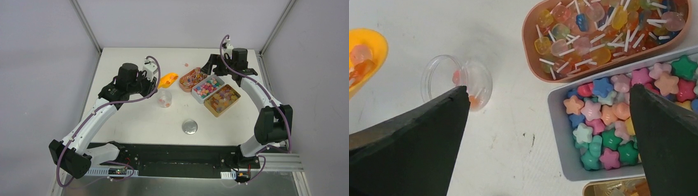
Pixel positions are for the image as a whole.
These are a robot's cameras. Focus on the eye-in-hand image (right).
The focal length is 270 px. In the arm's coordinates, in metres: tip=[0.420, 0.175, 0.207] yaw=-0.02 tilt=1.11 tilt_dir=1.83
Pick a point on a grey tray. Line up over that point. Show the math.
Grey tray: at (560, 148)
Spot straight below the gripper: (630, 97)
Error right in the picture ≈ -0.063 m
Error up in the picture ≈ -0.054 m
Picture right, in the arm's axes = (cos(yaw), sin(yaw)) = (cos(-0.02), sin(-0.02)) = (1.000, -0.020)
Picture up, in the arm's axes = (-sin(yaw), cos(yaw)) = (0.020, 1.000)
Move = error right × picture right + error up × picture up = -0.063 × (1.000, -0.020) + (-0.054) × (0.020, 1.000) = (-0.064, -0.053) m
New position = tip + move = (0.420, 0.175) + (-0.064, -0.053) = (0.356, 0.122) m
Length of the move = √((-0.064)² + (-0.053)²) = 0.083 m
Lined up to begin with (within 0.02 m)? 0.083 ≥ 0.02, so no
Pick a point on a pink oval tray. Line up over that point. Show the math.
Pink oval tray: at (535, 47)
Spot straight below the gripper: (630, 97)
Error right in the picture ≈ -0.109 m
Error up in the picture ≈ 0.064 m
Picture right, in the arm's axes = (cos(yaw), sin(yaw)) = (cos(-0.02), sin(-0.02)) = (1.000, -0.020)
Picture up, in the arm's axes = (-sin(yaw), cos(yaw)) = (0.020, 1.000)
Move = error right × picture right + error up × picture up = -0.109 × (1.000, -0.020) + 0.064 × (0.020, 1.000) = (-0.108, 0.066) m
New position = tip + move = (0.420, 0.175) + (-0.108, 0.066) = (0.312, 0.241) m
Length of the move = √((-0.108)² + 0.066²) = 0.127 m
Lined up to begin with (within 0.02 m)? 0.127 ≥ 0.02, so no
